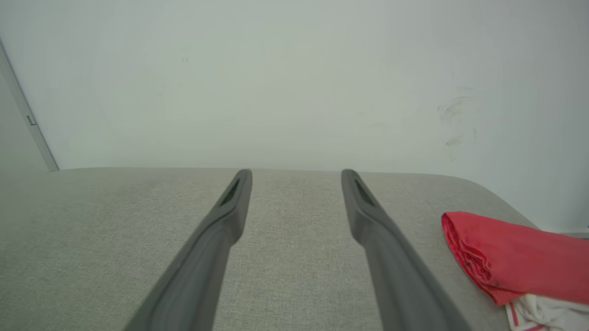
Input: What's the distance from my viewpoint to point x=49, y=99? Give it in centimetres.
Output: Somewhere near 74.3 cm.
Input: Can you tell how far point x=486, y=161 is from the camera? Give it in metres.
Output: 0.626 m from the camera.
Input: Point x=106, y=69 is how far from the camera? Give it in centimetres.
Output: Its depth is about 67.1 cm.
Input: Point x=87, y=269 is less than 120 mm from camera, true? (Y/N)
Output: N
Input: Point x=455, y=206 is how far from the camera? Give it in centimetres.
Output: Close to 36.9 cm.
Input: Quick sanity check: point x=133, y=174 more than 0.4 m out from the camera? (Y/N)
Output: Y
